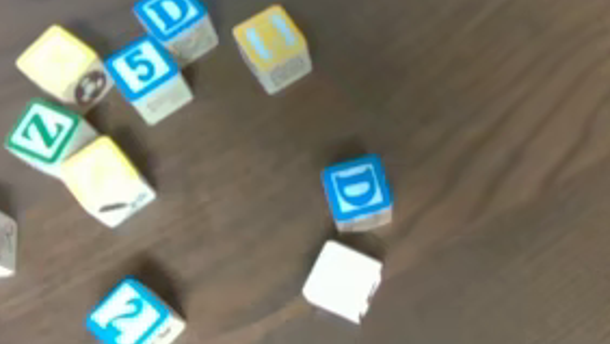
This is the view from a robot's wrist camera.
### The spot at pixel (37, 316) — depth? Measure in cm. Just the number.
40.6

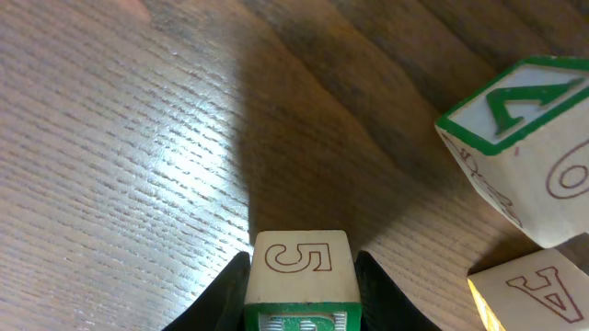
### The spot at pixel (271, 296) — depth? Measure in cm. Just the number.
7.4

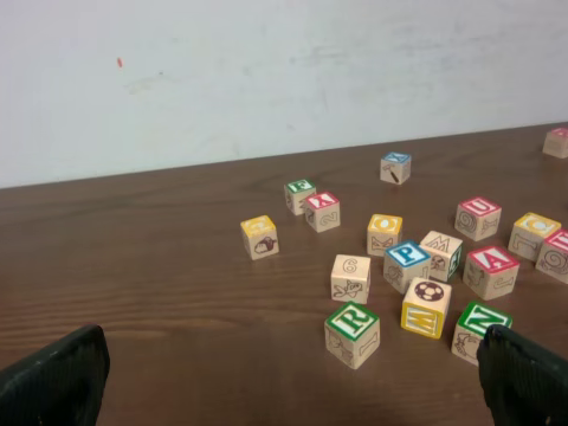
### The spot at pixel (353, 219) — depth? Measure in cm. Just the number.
43.9

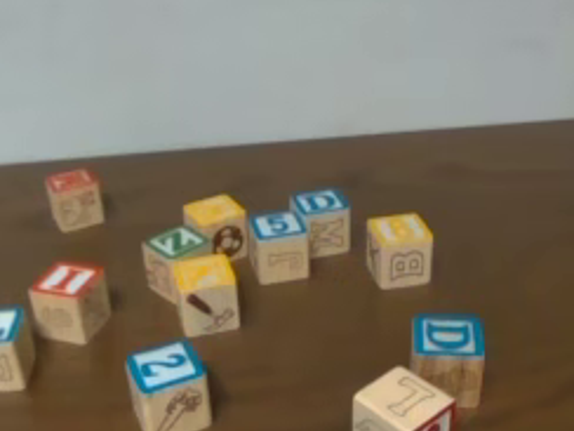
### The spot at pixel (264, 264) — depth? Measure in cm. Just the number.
45.0

